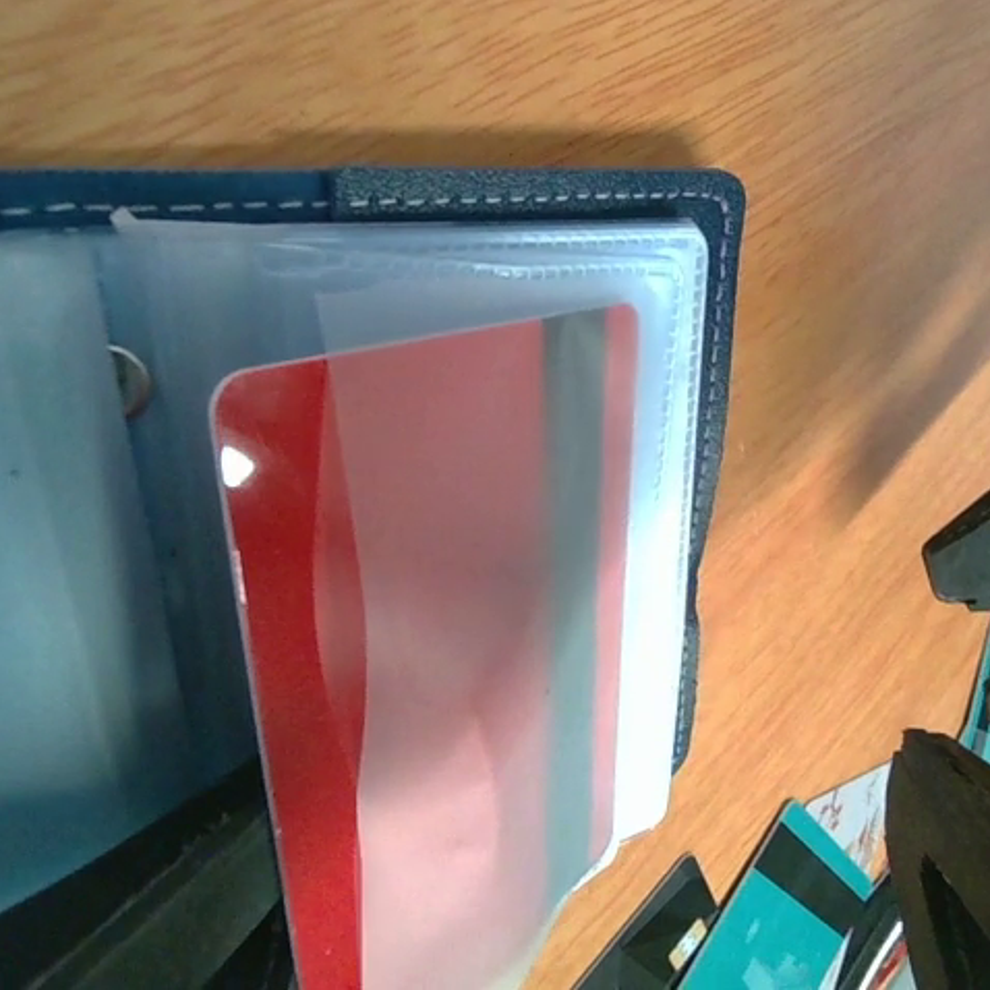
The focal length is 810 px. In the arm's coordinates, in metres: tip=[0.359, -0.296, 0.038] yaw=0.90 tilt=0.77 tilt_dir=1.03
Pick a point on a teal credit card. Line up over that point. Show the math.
Teal credit card: at (790, 916)
Where the gripper would land: (555, 726)
Offset right in the picture ≈ 0.090 m
Offset up in the picture ≈ -0.116 m
Picture right, in the arm's axes = (cos(yaw), sin(yaw)) = (cos(0.90), sin(0.90)) = (0.622, 0.783)
Picture up, in the arm's axes = (-sin(yaw), cos(yaw)) = (-0.783, 0.622)
Move = offset right × picture right + offset up × picture up = 0.090 × (0.622, 0.783) + (-0.116) × (-0.783, 0.622) = (0.147, -0.002) m
Target = tip + move = (0.359, -0.296) + (0.147, -0.002) = (0.506, -0.298) m
Distance to move = √(0.147² + (-0.002)²) = 0.147 m
Lined up to begin with (within 0.02 m)? 0.147 ≥ 0.02, so no
